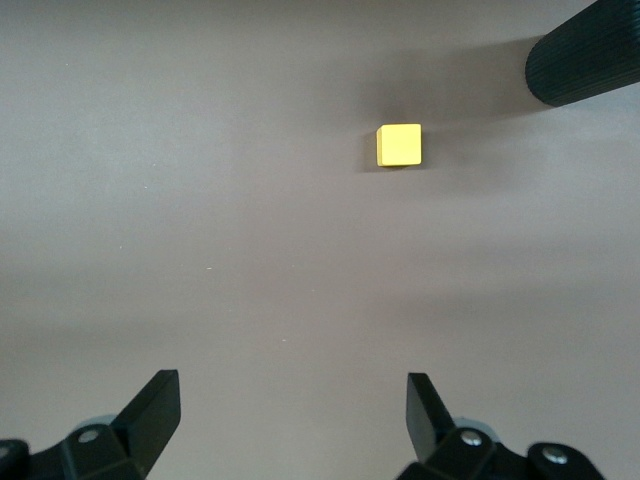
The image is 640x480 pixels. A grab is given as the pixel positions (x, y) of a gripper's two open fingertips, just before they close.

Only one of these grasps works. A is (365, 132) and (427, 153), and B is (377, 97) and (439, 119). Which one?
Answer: A

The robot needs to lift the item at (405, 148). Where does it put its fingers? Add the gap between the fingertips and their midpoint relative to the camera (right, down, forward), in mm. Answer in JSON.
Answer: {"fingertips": [[369, 148], [422, 145]], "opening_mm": 71, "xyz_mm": [97, -125, 511]}

